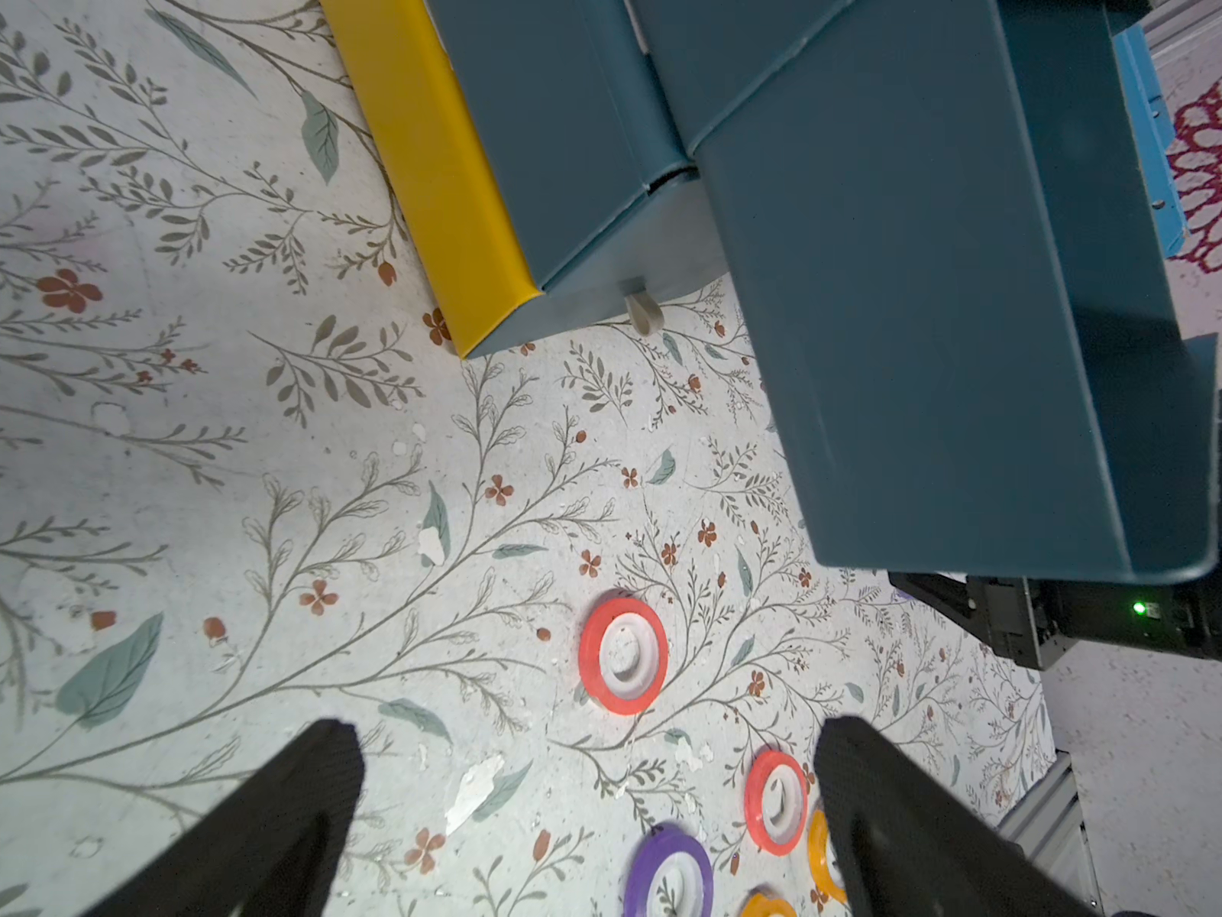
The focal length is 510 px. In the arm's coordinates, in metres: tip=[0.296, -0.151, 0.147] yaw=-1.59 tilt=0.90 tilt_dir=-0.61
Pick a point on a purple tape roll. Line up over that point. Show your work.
Purple tape roll: at (670, 851)
Going straight down, the gripper lands at: (398, 660)
Error right in the picture ≈ 0.145 m
Error up in the picture ≈ -0.097 m
Picture right, in the arm's axes = (cos(yaw), sin(yaw)) = (cos(-1.59), sin(-1.59)) = (-0.019, -1.000)
Picture up, in the arm's axes = (-sin(yaw), cos(yaw)) = (1.000, -0.019)
Move = error right · picture right + error up · picture up = 0.145 · (-0.019, -1.000) + (-0.097) · (1.000, -0.019) = (-0.100, -0.143) m
New position = tip + move = (0.296, -0.151) + (-0.100, -0.143) = (0.196, -0.294) m
Distance to move = √((-0.100)² + (-0.143)²) = 0.174 m
Lined up to begin with (within 0.02 m)? 0.174 ≥ 0.02, so no
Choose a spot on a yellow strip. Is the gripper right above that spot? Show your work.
Yellow strip: at (396, 62)
Going straight down, the gripper lands at: (398, 660)
Error right in the picture ≈ -0.033 m
Error up in the picture ≈ 0.213 m
Picture right, in the arm's axes = (cos(yaw), sin(yaw)) = (cos(-1.59), sin(-1.59)) = (-0.019, -1.000)
Picture up, in the arm's axes = (-sin(yaw), cos(yaw)) = (1.000, -0.019)
Move = error right · picture right + error up · picture up = -0.033 · (-0.019, -1.000) + 0.213 · (1.000, -0.019) = (0.214, 0.029) m
New position = tip + move = (0.296, -0.151) + (0.214, 0.029) = (0.510, -0.122) m
Distance to move = √(0.214² + 0.029²) = 0.216 m
Lined up (within 0.02 m)? 0.216 ≥ 0.02, so no
